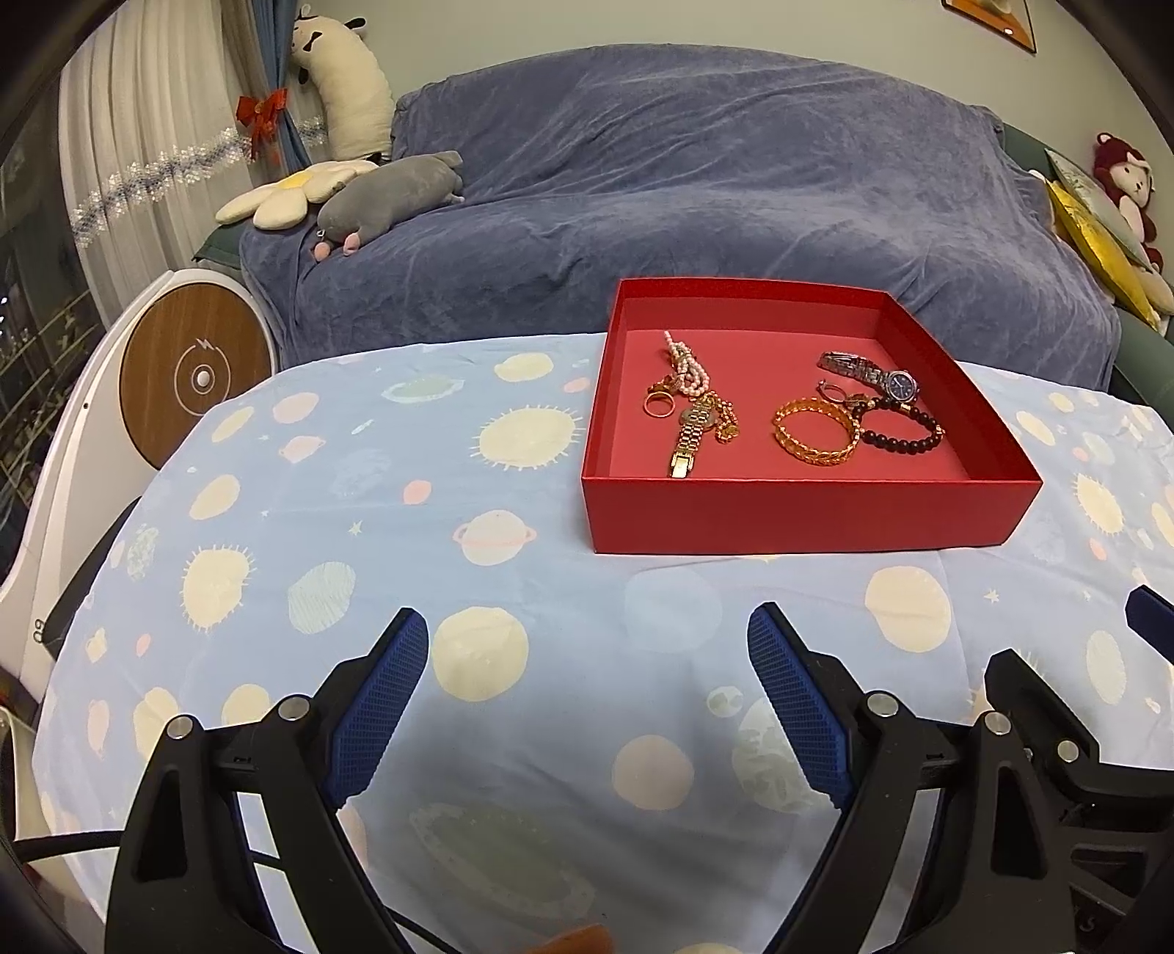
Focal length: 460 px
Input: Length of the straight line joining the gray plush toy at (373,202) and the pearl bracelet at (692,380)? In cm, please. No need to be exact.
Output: It's about 102 cm.
